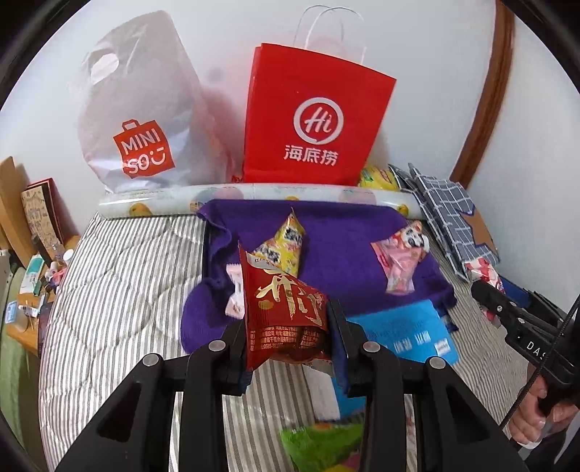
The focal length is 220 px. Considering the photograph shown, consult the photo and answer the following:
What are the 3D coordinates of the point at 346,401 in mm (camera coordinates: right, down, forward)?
(39, 115, 135)

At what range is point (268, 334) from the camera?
3.20 inches

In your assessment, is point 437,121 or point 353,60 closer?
point 353,60

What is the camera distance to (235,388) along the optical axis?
0.209 feet

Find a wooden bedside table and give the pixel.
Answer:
[17, 327]

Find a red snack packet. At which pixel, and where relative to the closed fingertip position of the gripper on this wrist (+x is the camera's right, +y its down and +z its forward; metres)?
(284, 312), offset (-0.004, -0.008, -0.043)

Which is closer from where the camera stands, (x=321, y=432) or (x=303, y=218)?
(x=321, y=432)

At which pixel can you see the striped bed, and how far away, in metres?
(119, 291), 0.211 metres

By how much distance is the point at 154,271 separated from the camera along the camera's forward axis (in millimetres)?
245

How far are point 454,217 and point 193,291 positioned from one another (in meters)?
0.57

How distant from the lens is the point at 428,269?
0.30 metres

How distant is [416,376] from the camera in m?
0.06

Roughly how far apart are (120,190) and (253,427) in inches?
14.93

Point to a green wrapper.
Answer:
[319, 443]

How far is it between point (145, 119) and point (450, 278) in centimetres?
56.5

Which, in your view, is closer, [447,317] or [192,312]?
[192,312]

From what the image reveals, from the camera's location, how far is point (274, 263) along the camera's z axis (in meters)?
0.26

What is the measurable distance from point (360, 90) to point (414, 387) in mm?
383

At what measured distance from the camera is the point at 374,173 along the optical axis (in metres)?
0.47

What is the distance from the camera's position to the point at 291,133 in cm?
33.3

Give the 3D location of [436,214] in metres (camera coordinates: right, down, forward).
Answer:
(0.296, -0.068, 0.392)
